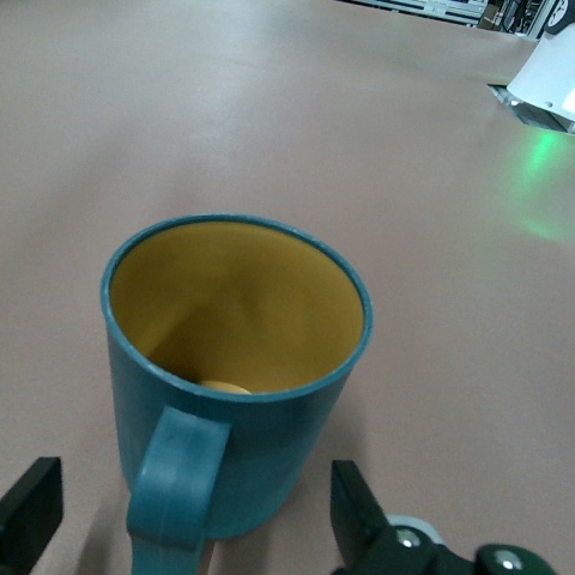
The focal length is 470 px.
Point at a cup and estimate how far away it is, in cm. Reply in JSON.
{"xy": [238, 320], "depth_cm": 19.1}
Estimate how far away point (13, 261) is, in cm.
27.4
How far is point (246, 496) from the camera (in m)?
0.143
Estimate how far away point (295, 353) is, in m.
0.183
